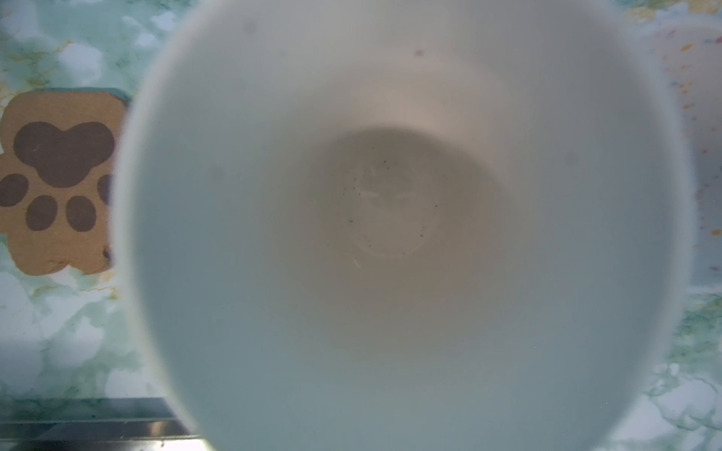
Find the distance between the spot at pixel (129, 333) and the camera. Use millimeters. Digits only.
178
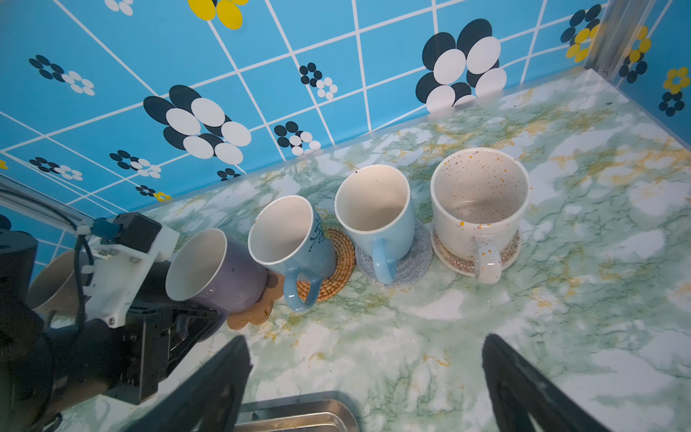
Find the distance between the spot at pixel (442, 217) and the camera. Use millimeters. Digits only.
241
